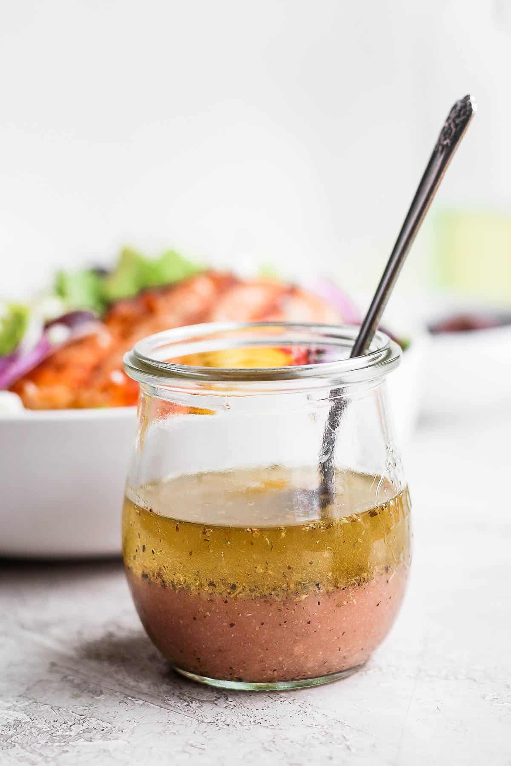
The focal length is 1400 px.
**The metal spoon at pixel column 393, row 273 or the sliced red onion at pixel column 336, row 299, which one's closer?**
The metal spoon.

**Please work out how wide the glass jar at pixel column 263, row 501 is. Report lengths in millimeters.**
67 mm.

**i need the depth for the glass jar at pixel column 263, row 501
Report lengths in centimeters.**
33.0 cm.

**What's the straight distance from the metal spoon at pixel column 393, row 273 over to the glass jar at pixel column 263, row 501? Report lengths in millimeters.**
62 mm.

